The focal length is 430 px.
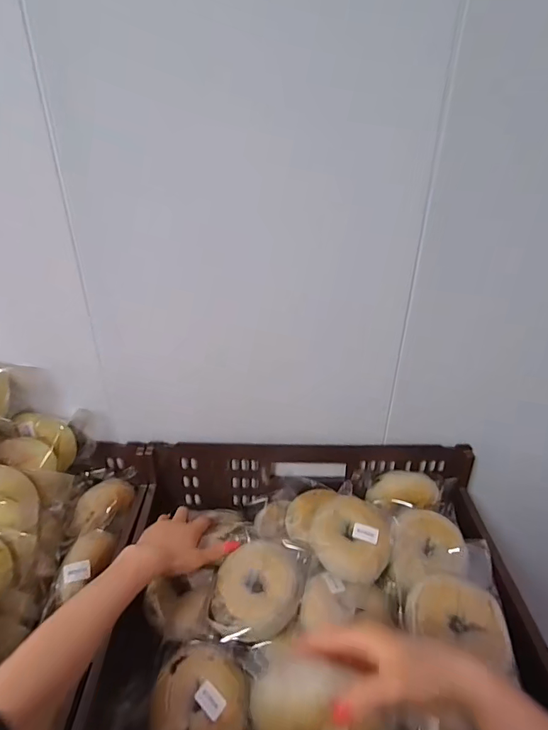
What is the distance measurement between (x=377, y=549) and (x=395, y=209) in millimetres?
450

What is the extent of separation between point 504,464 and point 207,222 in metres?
0.803

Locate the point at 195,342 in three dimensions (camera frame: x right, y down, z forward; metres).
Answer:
(-0.116, -0.033, 0.627)

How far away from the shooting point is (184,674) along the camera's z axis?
47.3 centimetres

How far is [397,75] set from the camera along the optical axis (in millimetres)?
538

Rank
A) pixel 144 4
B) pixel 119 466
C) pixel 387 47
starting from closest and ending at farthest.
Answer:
pixel 144 4
pixel 387 47
pixel 119 466

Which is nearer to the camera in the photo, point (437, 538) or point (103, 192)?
point (103, 192)

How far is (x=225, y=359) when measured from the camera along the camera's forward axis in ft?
2.109

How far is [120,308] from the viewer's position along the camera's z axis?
1.834 ft

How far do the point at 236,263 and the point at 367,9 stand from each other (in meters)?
0.352

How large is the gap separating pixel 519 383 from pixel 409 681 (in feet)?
2.397

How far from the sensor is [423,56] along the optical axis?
0.519 meters

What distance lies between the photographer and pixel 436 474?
65.7 centimetres

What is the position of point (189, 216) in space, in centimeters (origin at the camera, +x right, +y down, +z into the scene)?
(-11.8, -20.6, 57.8)

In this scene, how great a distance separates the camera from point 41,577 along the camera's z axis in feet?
1.719

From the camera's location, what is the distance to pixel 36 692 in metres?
0.326

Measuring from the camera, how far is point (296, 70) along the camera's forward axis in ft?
1.773

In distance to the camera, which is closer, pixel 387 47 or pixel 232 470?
pixel 387 47

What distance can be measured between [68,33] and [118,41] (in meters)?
0.056

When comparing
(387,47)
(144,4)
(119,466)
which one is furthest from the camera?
(119,466)

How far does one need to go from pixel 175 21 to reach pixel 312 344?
1.443 feet

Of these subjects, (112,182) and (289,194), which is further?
(289,194)

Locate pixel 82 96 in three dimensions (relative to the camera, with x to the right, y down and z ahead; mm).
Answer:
(-207, -290, 442)
